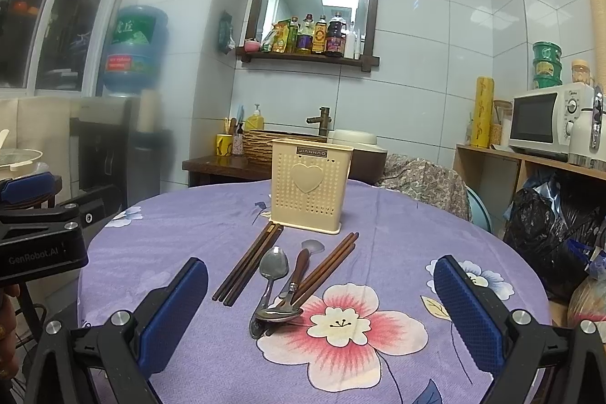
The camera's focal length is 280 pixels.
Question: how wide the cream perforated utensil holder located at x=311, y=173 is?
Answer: 13.2 cm

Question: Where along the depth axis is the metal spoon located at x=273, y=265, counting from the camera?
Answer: 33.7 cm

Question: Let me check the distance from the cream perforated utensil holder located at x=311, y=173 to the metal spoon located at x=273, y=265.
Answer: 19.2 cm

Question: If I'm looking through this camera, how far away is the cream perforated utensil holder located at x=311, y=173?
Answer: 48.2 cm

